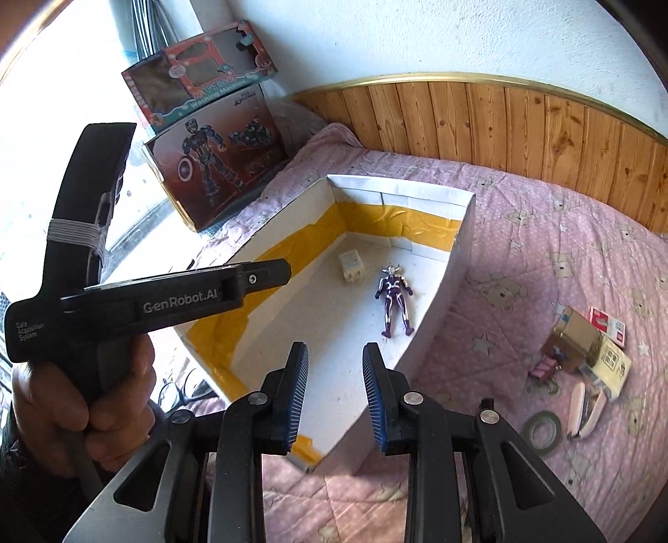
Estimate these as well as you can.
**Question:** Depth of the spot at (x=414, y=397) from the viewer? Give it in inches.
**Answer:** Approximately 3 inches.

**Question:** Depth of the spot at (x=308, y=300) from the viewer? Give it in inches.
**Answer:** Approximately 15 inches.

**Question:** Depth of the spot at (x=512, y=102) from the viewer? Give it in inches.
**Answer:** Approximately 13 inches.

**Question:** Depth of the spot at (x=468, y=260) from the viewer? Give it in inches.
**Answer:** Approximately 12 inches.

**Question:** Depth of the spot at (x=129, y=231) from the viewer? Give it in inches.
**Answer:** Approximately 40 inches.

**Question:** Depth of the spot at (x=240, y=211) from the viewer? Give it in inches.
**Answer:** Approximately 27 inches.

